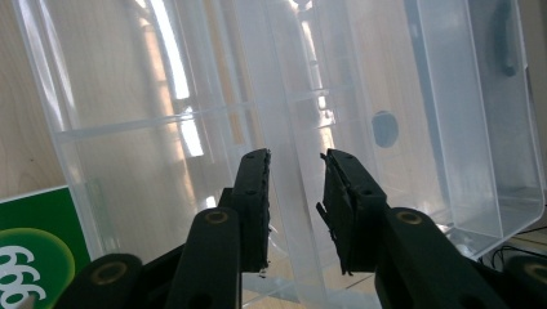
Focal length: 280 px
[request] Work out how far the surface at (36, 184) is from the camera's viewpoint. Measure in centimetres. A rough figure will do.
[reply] Roughly 22 centimetres from the viewpoint.
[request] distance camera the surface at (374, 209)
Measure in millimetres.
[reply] The surface at (374, 209) sits about 74 millimetres away.
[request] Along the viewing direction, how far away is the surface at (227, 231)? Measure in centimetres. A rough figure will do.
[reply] I'd say 7 centimetres.
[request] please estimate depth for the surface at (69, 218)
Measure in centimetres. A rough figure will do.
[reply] Somewhere near 17 centimetres.
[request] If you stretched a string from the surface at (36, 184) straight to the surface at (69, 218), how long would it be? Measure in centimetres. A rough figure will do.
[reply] The distance is about 9 centimetres.
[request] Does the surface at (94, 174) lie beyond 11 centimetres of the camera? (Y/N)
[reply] Y
